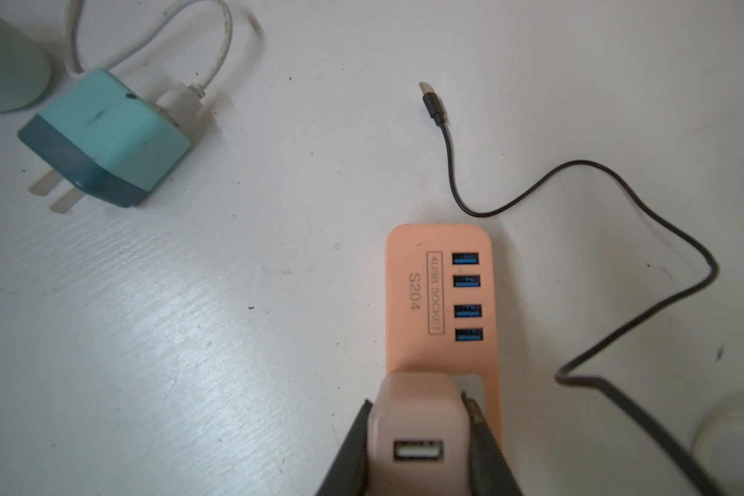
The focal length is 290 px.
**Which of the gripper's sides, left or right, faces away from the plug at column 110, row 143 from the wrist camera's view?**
Right

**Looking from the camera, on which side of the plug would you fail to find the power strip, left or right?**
Left

